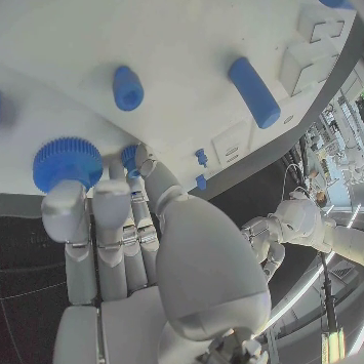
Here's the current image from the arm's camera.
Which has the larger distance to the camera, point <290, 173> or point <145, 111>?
point <290, 173>
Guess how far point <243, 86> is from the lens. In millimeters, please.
74
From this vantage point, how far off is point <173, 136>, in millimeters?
122
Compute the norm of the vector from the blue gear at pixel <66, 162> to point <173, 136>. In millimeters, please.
89
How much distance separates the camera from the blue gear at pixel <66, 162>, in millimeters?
79
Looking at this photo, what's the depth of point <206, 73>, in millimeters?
76
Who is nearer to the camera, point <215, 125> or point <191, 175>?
point <215, 125>
